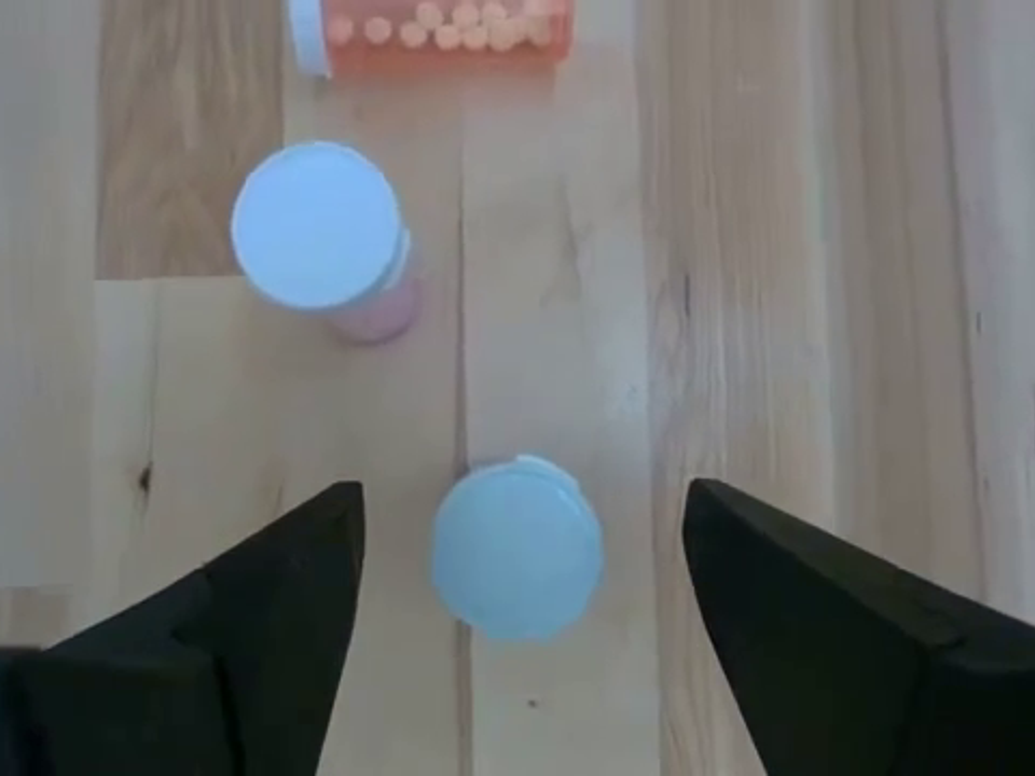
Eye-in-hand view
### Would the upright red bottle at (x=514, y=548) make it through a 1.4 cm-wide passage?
No

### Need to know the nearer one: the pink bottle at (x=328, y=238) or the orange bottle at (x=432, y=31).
The pink bottle is nearer.

